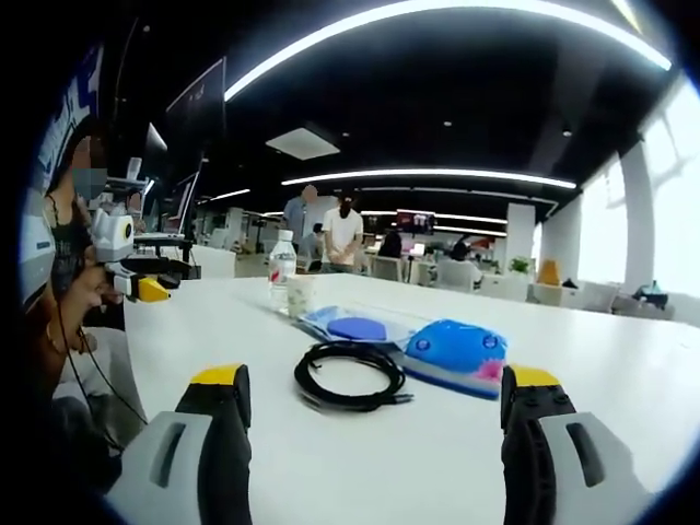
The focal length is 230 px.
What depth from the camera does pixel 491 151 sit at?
10.999 feet

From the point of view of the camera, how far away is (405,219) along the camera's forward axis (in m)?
3.97

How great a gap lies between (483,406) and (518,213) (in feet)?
19.50

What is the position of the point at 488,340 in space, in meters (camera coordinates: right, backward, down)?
(0.144, -0.252, 0.092)

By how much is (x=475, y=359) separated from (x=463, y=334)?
0.04 metres

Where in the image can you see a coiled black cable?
(350, 375)

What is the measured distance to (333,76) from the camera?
2.08m

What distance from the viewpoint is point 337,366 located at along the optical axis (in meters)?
0.28

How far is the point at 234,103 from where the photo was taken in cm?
238.0

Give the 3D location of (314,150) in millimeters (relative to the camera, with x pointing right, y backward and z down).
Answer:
(-1084, -3917, -2196)

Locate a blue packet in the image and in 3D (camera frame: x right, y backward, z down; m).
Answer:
(457,357), at (0.105, -0.254, 0.111)

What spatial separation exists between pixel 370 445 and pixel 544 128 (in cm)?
391.2

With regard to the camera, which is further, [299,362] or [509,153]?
[509,153]

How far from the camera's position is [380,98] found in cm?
254.3

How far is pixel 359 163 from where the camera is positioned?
4686 millimetres

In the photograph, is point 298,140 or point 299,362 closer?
point 299,362

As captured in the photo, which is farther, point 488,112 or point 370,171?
point 370,171

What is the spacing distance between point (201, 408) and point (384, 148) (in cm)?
452.3

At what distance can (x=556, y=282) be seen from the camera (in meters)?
2.54
